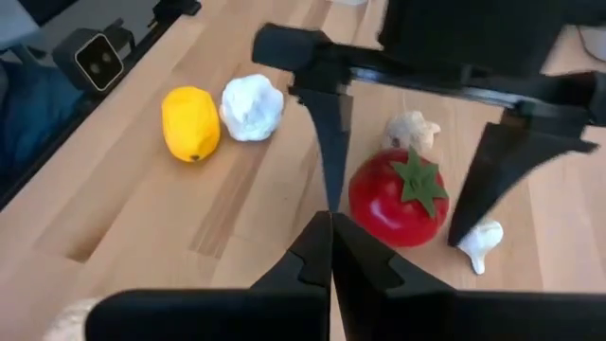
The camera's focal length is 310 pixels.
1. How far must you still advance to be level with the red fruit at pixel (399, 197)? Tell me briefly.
Looks like 3.1 inches.
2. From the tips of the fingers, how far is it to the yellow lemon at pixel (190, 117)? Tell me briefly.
Estimated at 7.2 inches.
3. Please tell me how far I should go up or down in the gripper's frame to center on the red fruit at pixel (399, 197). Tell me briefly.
The gripper should go 1.1 inches down.
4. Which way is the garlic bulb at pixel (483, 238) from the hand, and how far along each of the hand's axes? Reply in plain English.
Should be 4.4 inches to the right, 2.4 inches down and 3.4 inches forward.
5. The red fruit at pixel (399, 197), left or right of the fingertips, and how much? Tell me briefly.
Looks like 1.9 inches to the right.
